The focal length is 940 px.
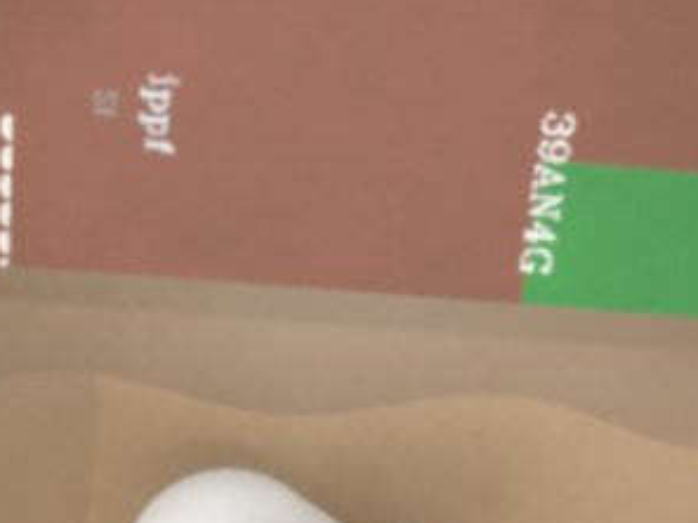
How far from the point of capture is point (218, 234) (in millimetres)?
142

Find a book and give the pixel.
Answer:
(328, 8)

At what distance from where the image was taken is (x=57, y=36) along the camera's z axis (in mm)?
133

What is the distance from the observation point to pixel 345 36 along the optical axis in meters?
0.139

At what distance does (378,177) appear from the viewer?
14.4 cm

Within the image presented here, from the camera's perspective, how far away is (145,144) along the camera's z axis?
13.8cm

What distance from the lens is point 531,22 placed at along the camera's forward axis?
142 mm
